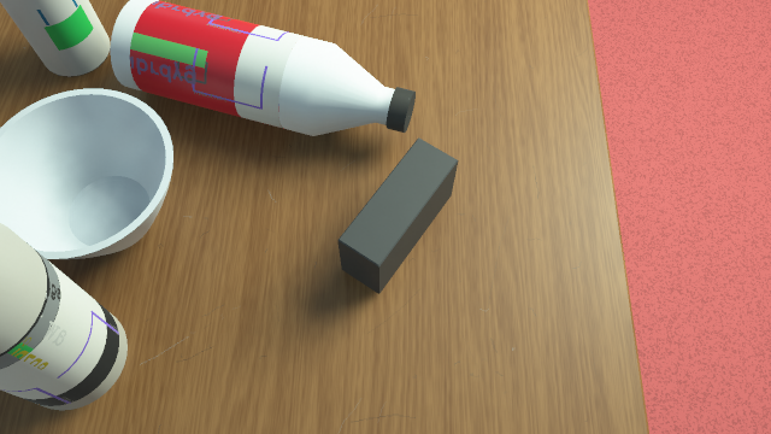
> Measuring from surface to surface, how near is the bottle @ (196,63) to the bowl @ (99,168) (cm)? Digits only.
3.4
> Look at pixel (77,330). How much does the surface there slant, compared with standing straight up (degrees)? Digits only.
0
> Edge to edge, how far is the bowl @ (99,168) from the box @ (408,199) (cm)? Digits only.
11.0
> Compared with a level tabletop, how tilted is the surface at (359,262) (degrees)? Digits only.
89
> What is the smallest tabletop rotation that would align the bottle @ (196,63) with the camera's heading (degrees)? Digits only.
74
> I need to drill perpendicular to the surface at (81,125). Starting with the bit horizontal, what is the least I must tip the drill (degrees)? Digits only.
25
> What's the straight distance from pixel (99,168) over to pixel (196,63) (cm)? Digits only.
10.5
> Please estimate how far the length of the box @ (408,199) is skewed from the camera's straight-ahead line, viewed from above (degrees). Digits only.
34
